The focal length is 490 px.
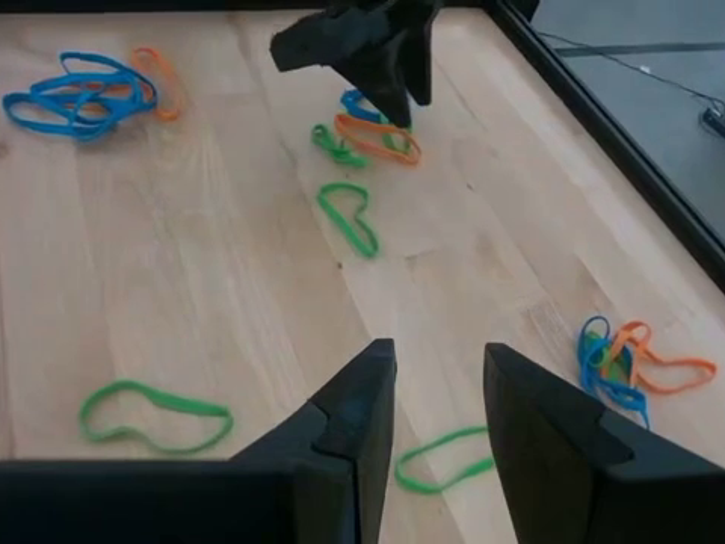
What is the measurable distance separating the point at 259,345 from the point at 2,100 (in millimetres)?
254

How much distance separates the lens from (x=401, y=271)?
0.338 metres

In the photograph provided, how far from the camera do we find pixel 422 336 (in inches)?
12.27

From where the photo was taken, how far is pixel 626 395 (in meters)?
0.303

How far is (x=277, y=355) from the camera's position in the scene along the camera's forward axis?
28.8 centimetres

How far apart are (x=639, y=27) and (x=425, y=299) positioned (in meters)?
3.165

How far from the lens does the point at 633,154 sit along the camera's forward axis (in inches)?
17.22

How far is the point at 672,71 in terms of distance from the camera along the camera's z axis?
247.7 centimetres

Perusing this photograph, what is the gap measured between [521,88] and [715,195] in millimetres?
1973

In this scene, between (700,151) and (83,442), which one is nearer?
(83,442)

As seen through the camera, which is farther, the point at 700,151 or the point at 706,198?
the point at 700,151

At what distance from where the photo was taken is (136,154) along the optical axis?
353mm

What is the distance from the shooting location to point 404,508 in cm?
25.2

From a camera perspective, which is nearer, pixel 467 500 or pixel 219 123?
pixel 467 500

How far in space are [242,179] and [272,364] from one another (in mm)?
145

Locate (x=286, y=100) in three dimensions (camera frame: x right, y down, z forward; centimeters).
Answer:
(-6.3, -14.4, 41.5)

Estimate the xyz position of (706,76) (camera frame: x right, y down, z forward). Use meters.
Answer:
(1.876, -1.070, 2.522)
